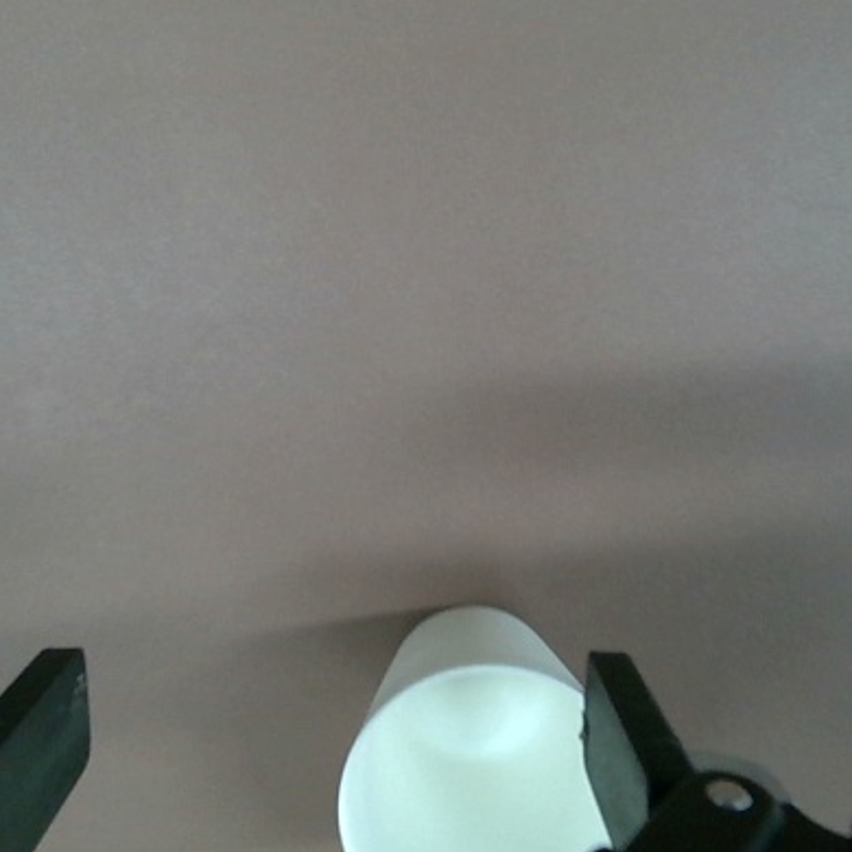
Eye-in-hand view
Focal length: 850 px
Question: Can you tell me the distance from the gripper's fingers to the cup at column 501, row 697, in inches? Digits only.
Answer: 5.8

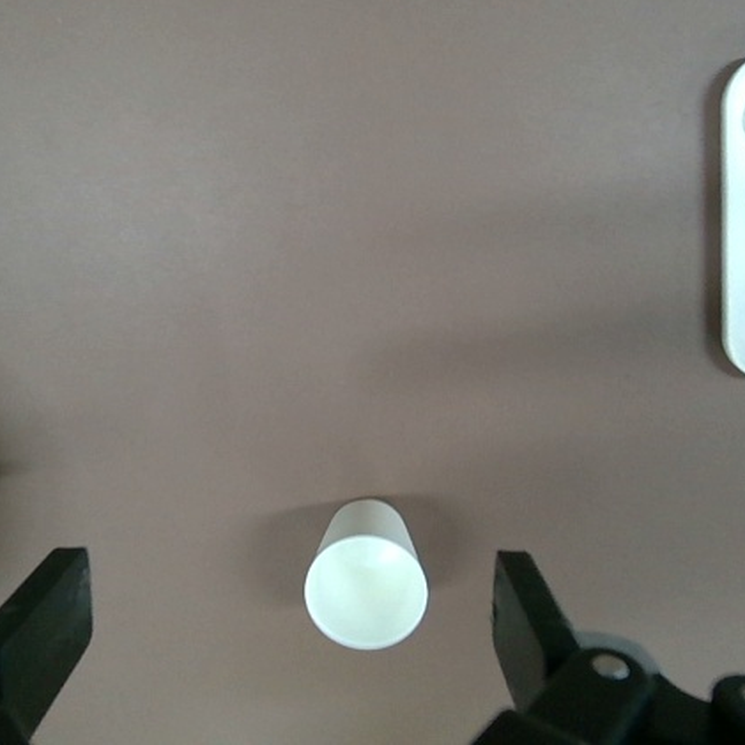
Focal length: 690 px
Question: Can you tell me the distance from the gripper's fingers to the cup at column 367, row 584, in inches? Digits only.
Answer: 11.3

